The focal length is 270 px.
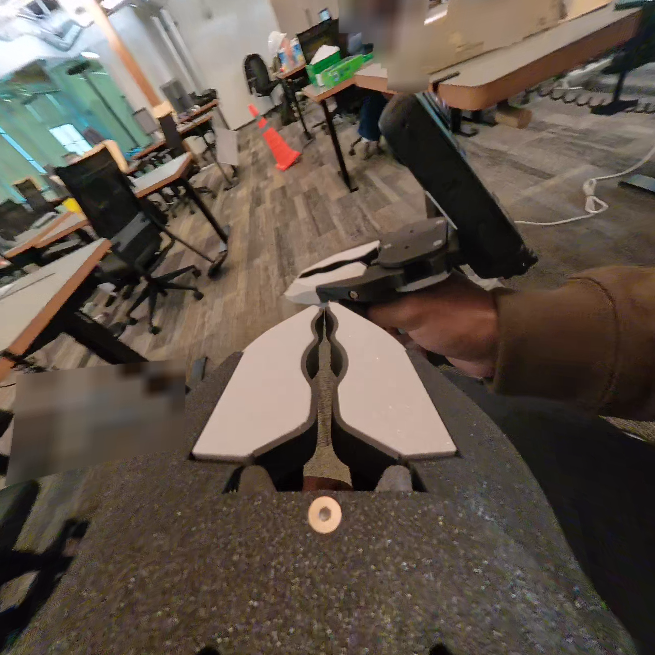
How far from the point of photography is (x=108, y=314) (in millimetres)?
2510

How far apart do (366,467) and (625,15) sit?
0.699 metres

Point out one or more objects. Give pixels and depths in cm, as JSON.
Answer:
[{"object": "orange traffic cone", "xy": [278, 145], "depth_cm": 339.4}, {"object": "brown sleeve", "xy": [567, 340], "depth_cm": 16.3}]

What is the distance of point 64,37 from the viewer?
15.981ft

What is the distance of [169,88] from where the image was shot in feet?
10.300

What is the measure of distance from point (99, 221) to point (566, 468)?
2.106m

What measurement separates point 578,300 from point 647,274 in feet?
0.130

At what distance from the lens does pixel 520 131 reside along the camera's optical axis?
6.543 ft

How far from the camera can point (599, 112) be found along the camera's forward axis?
643 millimetres

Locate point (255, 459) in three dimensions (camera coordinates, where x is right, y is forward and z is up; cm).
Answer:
(-1.7, 6.4, -3.0)

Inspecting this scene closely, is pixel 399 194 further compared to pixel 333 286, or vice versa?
pixel 399 194

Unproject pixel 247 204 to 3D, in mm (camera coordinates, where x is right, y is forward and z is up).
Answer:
(-927, 3171, 1423)

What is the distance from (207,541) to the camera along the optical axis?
1.83 inches

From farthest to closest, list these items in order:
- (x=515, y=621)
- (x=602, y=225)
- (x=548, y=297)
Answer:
1. (x=602, y=225)
2. (x=548, y=297)
3. (x=515, y=621)

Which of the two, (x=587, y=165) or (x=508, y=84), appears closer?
(x=508, y=84)

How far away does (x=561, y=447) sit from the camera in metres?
0.263

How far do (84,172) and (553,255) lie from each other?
235.2 cm

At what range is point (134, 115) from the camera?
409.9 cm
